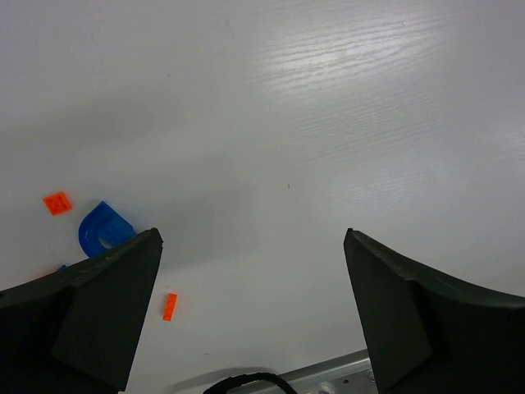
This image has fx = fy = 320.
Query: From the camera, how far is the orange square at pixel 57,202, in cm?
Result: approximately 26.1 centimeters
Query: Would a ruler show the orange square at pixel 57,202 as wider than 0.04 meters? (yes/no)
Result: no
